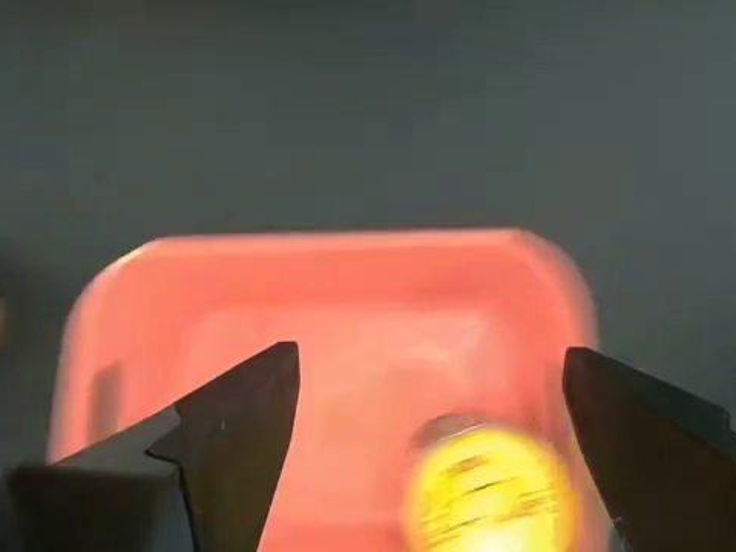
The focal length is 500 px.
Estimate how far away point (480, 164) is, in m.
0.30
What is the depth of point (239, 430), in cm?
7.3
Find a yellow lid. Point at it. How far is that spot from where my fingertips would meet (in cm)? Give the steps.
Where the fingertips would meet: pixel (438, 362), depth ≈ 10.9 cm
Yellow lid: pixel (491, 497), depth ≈ 15.4 cm
Ahead = object depth − fingertip depth = 15.4 − 10.9 = 4.5 cm
Right of the fingertips ≈ 2.1 cm
Down from the fingertips ≈ 5.0 cm
Distance = √(ahead² + right² + down²) = √(4.5² + 2.1² + 5.0²) = 7.0 cm
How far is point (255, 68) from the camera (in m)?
0.31
